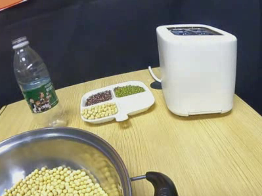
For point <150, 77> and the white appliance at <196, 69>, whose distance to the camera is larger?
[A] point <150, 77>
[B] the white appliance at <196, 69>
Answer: A
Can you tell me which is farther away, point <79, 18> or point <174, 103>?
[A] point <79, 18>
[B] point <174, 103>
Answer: A
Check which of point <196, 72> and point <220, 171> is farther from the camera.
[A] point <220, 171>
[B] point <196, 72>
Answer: B
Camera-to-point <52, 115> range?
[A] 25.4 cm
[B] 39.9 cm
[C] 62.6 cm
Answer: B
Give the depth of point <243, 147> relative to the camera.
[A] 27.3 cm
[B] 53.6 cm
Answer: A
